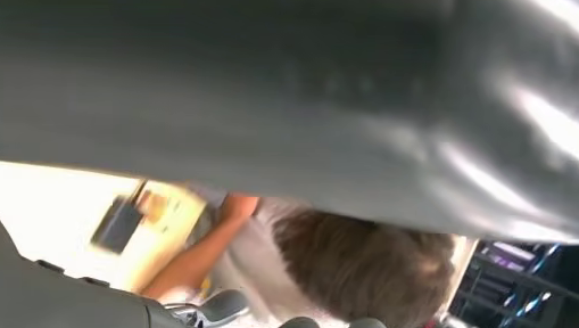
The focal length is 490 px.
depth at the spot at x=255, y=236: 82.3 cm
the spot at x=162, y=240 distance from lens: 71.4 cm
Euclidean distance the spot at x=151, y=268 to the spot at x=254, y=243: 17.6 cm
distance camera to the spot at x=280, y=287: 74.2 cm
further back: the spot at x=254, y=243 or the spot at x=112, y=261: the spot at x=254, y=243
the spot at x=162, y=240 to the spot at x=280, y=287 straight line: 19.0 cm
